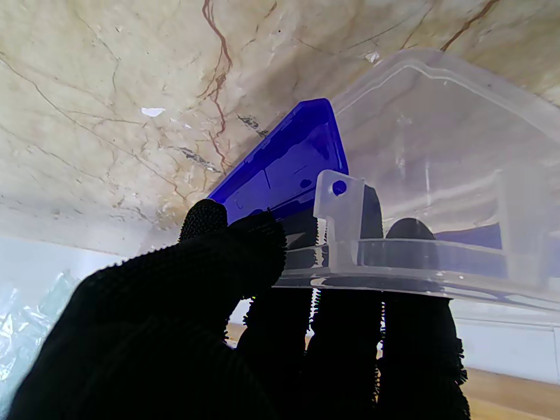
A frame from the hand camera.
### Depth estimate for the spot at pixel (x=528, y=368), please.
0.34 meters

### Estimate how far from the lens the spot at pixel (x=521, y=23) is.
0.09 meters

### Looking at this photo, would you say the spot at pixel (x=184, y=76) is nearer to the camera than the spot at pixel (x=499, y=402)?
Yep

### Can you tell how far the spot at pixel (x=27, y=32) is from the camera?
0.10 meters

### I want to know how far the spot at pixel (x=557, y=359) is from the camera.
0.32 meters

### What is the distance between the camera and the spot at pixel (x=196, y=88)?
0.12 meters

